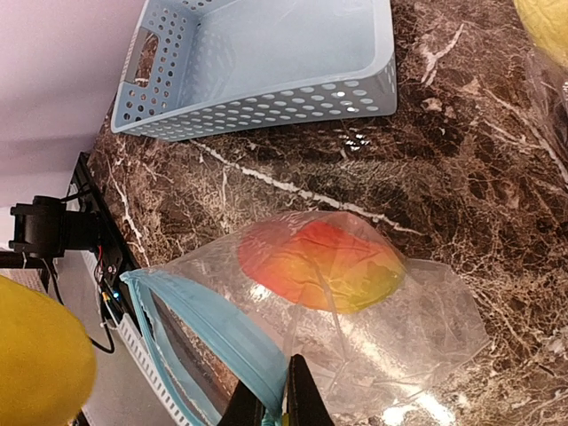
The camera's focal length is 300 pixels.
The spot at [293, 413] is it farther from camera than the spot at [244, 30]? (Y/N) N.
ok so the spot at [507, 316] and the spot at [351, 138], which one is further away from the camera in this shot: The spot at [351, 138].
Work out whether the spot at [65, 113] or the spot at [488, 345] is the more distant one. The spot at [65, 113].
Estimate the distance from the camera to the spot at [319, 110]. 21.8 centimeters.
